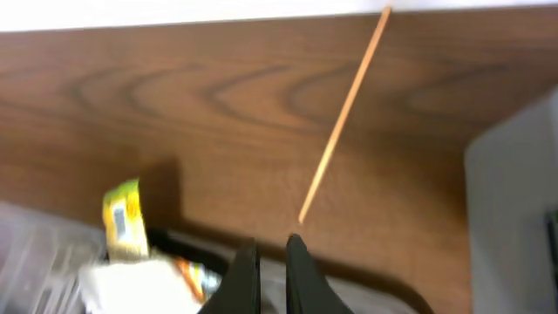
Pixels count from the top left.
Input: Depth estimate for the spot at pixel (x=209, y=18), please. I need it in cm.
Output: approx. 35 centimetres
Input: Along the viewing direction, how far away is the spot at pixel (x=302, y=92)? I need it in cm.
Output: approx. 29 centimetres
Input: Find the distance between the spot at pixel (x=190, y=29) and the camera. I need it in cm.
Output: approx. 35 centimetres
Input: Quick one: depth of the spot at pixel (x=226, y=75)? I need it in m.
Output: approx. 0.32 metres
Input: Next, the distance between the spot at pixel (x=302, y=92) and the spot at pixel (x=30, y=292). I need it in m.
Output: approx. 0.29 metres
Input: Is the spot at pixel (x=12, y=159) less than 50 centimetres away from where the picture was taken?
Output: yes
